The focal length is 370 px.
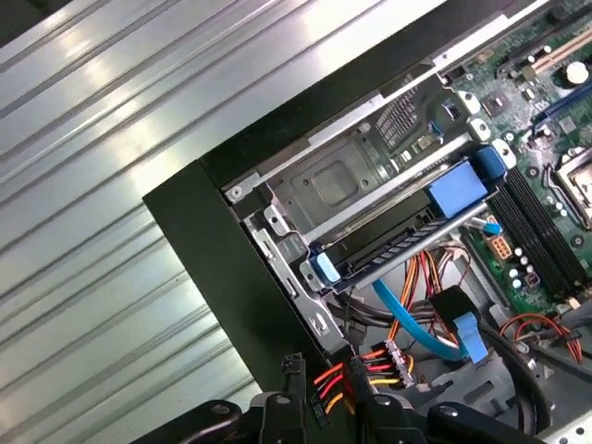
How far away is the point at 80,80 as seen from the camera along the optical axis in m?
0.372

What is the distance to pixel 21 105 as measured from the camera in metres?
0.374

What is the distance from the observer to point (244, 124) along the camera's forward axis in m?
0.369

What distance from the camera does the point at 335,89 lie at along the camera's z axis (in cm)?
18.6

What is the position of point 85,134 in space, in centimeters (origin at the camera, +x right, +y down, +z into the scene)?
(-21.5, -9.4, 37.1)

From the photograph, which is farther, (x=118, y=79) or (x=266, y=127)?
(x=118, y=79)

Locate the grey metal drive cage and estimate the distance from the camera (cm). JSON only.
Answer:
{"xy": [337, 185], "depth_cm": 36.1}

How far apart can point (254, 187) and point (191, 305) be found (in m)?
0.217

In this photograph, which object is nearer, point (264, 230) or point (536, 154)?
point (264, 230)

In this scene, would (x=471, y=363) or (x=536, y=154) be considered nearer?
(x=471, y=363)

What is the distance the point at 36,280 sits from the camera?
14.59 inches

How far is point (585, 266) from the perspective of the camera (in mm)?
339

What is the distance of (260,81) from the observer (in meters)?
0.369

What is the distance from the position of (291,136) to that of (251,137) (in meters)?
0.021

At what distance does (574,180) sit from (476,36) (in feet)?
0.739

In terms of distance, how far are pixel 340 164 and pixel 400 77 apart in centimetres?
17.4

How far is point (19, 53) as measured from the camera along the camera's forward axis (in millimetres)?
372

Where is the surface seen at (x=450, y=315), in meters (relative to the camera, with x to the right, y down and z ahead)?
(0.063, 0.036, 0.148)

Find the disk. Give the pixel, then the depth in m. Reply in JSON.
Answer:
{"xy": [459, 190], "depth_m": 0.201}
